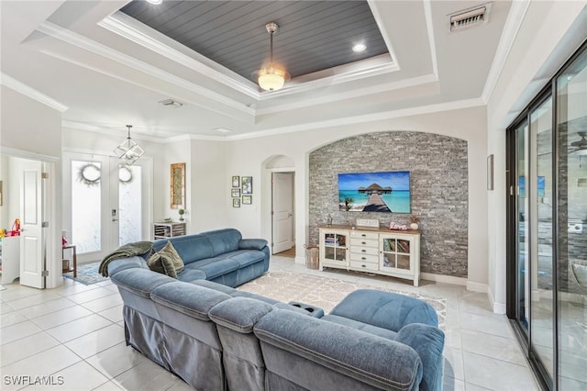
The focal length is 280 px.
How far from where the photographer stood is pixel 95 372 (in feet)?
7.66

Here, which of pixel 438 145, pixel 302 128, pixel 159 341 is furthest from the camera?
pixel 302 128

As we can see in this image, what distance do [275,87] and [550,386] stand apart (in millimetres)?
3513

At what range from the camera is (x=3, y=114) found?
3.44 metres

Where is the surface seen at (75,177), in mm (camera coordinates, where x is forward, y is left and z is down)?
(5770, 4490, -369)

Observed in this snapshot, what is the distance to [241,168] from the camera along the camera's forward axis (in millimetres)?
6812

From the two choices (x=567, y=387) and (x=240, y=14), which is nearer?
(x=567, y=387)

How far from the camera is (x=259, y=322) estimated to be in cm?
157

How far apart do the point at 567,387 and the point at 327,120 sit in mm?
4606

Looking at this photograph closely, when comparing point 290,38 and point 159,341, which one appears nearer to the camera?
point 159,341

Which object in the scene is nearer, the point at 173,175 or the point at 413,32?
the point at 413,32

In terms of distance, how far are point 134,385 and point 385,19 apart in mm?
3693

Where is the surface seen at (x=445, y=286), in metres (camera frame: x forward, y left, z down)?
(4.34, -2.36, 1.42)

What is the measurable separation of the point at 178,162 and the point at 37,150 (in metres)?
2.98

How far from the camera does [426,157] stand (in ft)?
15.4

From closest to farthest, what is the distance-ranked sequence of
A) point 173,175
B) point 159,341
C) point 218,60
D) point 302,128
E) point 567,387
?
point 567,387, point 159,341, point 218,60, point 302,128, point 173,175

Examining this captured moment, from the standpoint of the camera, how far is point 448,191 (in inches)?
178

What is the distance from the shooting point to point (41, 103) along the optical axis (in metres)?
4.04

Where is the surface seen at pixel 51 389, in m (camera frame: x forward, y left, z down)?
(2.15, 1.86, 1.49)

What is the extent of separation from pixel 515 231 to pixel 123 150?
6.88 m

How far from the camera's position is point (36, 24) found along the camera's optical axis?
7.70 feet

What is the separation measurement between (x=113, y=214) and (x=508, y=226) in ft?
23.8

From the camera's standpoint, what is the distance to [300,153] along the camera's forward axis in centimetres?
584
